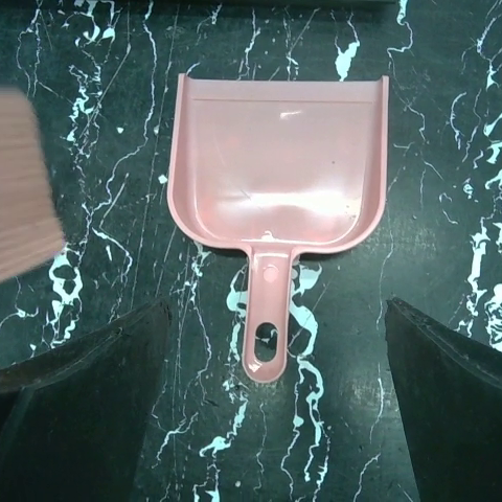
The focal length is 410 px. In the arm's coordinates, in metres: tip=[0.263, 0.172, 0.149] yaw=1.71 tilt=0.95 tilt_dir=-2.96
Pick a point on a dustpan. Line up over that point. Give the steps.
Dustpan: at (277, 177)
Spot straight below the gripper: (288, 301)
Offset right in the picture ≈ -0.009 m
Offset up in the picture ≈ 0.085 m
Picture right, in the arm's axes = (cos(yaw), sin(yaw)) = (cos(1.71), sin(1.71)) = (-0.139, 0.990)
Picture up, in the arm's axes = (-sin(yaw), cos(yaw)) = (-0.990, -0.139)
Move = offset right × picture right + offset up × picture up = -0.009 × (-0.139, 0.990) + 0.085 × (-0.990, -0.139) = (-0.083, -0.021) m
Target = tip + move = (0.263, 0.172) + (-0.083, -0.021) = (0.180, 0.151) m
Distance to move = √((-0.083)² + (-0.021)²) = 0.086 m
Lined up already (within 0.02 m)? 0.086 ≥ 0.02, so no
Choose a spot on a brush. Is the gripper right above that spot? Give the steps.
Brush: at (3, 232)
Spot straight below the gripper: (288, 301)
Offset right in the picture ≈ -0.182 m
Offset up in the picture ≈ 0.044 m
Picture right, in the arm's axes = (cos(yaw), sin(yaw)) = (cos(1.71), sin(1.71)) = (-0.139, 0.990)
Picture up, in the arm's axes = (-sin(yaw), cos(yaw)) = (-0.990, -0.139)
Move = offset right × picture right + offset up × picture up = -0.182 × (-0.139, 0.990) + 0.044 × (-0.990, -0.139) = (-0.018, -0.186) m
Target = tip + move = (0.263, 0.172) + (-0.018, -0.186) = (0.245, -0.014) m
Distance to move = √((-0.018)² + (-0.186)²) = 0.187 m
Lined up (within 0.02 m)? 0.187 ≥ 0.02, so no
